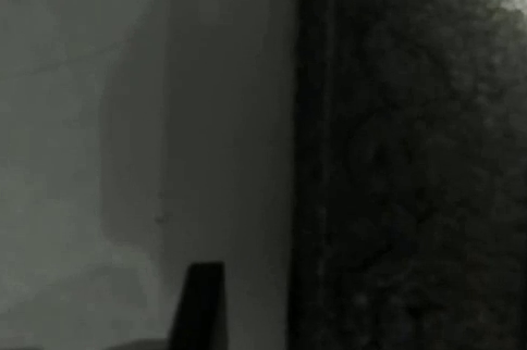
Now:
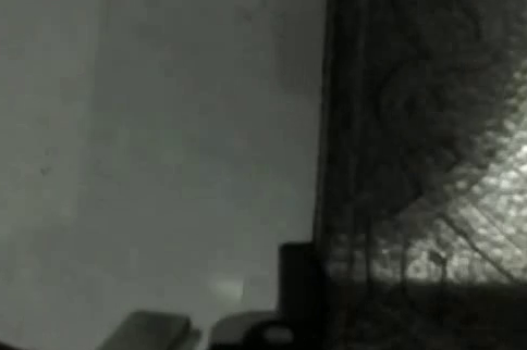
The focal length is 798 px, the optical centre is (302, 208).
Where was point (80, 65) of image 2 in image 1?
[197, 78]
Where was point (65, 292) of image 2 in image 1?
out of view
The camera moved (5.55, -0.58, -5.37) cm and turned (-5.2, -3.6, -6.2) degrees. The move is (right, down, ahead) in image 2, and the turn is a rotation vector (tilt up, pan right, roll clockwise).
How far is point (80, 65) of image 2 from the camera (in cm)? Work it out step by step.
In image 1: (197, 78)
Lens distortion: small
Corrected for the turn = (197, 78) rotated by (5.2, 3.6, 6.2) degrees = (265, -5)
Shift in x = 265 - 80 = 185 px
Pixels from centre = 265 - 302 = -37 px
Depth = (focal length * move right - pixels from centre * move ahead) / shift = (798 * 5.55 - (-37) * (-5.37)) / 185 = (4428.9 - 198.69) / 185 = 4230.21 / 185 = 22.9 cm
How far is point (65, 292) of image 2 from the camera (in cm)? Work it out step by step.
In image 1: out of view, so can't triangulate
Estimated depth ~ 23.6 cm
